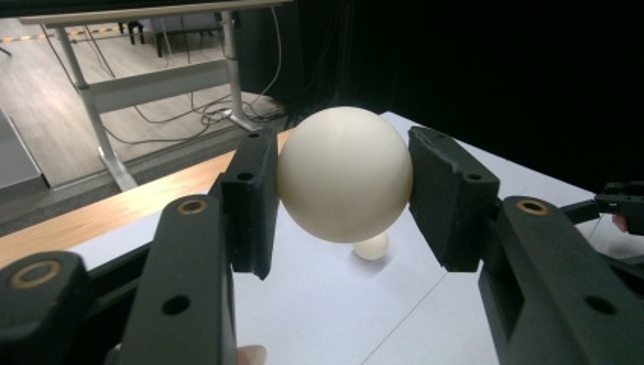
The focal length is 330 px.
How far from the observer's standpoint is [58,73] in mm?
2911

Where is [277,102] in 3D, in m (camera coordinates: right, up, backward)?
(-0.334, 0.598, -2.466)

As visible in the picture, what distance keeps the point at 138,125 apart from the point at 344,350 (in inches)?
88.70

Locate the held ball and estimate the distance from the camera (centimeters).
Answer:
[344, 184], 9.9 centimeters

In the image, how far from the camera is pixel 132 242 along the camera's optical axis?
0.37 meters

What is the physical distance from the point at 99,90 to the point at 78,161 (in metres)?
0.48

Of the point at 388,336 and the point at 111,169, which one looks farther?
the point at 111,169

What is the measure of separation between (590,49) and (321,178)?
1.17 meters

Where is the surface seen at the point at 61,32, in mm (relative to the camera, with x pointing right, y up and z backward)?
(-1061, 611, -1333)

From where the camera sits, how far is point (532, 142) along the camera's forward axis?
112.2 cm

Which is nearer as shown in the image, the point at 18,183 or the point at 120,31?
the point at 18,183

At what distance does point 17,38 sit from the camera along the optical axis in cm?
372.8

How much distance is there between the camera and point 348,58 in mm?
1585

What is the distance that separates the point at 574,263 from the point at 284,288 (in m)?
0.30

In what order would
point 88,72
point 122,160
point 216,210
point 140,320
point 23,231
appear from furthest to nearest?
point 88,72 > point 122,160 > point 23,231 > point 216,210 > point 140,320

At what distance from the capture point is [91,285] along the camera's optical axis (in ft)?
0.22

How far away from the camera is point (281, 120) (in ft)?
7.38

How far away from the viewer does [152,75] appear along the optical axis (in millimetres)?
1680
